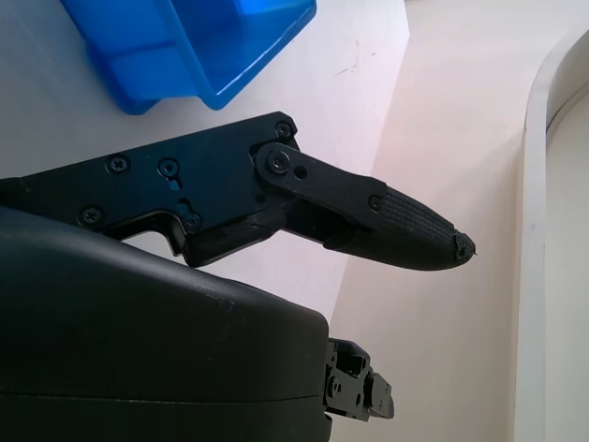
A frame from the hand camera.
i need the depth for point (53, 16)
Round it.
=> ~0.19 meters
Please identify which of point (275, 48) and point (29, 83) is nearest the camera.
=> point (29, 83)
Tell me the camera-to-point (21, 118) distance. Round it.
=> ~0.19 meters
